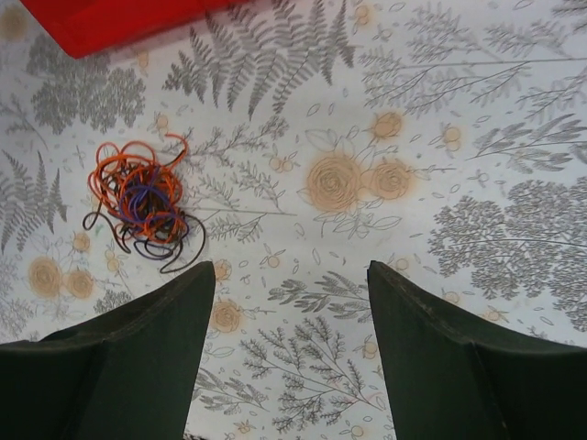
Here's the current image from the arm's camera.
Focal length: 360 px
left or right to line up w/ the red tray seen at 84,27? Left.
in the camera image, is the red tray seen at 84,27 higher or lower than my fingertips Higher.
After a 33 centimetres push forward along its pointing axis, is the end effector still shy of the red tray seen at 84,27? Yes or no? No.
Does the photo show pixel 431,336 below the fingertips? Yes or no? Yes.
